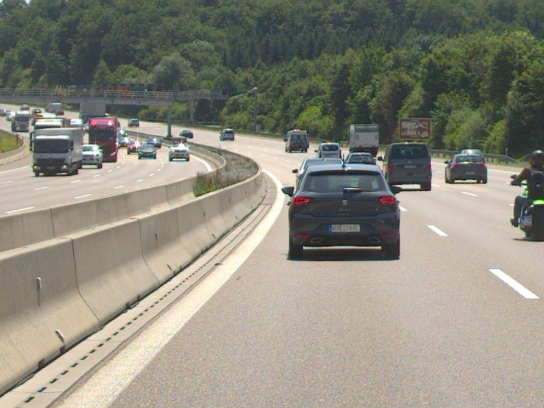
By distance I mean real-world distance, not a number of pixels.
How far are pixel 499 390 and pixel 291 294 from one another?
9.55 meters

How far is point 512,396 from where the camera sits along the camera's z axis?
13.3 metres

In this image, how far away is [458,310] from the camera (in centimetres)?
2063

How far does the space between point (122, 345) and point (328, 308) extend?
4250 millimetres

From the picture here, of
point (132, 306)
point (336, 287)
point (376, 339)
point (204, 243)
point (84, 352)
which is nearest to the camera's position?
point (84, 352)

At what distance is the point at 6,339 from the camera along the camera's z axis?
45.1 feet

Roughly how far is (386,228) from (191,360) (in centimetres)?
1421

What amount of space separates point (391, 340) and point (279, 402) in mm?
4417

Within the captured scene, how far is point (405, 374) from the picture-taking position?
574 inches

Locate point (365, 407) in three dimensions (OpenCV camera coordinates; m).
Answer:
(0.56, 1.22, 12.63)

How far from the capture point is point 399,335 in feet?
58.0

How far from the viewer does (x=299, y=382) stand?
46.4ft

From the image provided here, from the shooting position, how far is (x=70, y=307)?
16.6 m

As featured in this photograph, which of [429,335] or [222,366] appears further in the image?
[429,335]

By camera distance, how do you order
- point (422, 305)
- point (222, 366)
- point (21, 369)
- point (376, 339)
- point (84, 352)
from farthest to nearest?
point (422, 305), point (376, 339), point (84, 352), point (222, 366), point (21, 369)

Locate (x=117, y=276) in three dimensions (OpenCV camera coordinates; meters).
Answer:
(-1.47, 0.69, 19.97)

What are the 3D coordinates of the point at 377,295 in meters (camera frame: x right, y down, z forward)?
(1.15, 0.99, 22.83)

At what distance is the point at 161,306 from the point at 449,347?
5291mm

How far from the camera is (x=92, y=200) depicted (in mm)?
33172

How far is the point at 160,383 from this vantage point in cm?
1398

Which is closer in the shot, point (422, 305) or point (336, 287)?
point (422, 305)

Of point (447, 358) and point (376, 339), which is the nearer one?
point (447, 358)

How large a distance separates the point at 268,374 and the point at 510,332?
3921 millimetres
